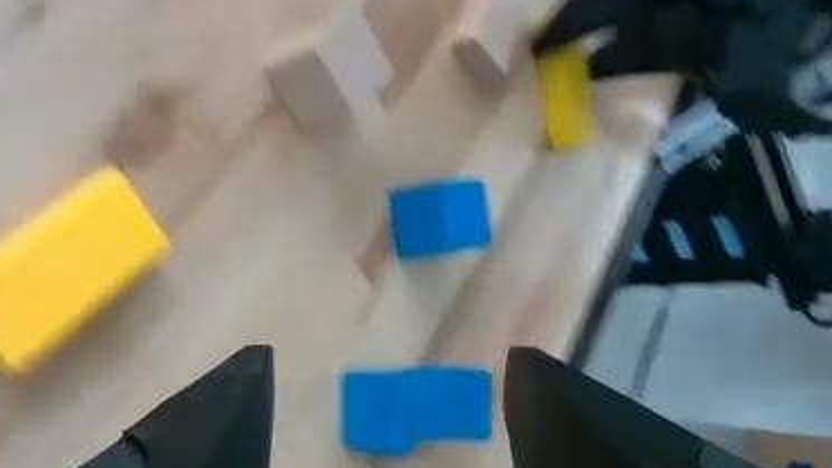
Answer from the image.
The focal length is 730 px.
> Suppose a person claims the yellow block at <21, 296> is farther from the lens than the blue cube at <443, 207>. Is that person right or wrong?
wrong
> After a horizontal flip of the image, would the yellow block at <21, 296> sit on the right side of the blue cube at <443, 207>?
yes
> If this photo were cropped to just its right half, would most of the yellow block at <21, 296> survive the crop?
no
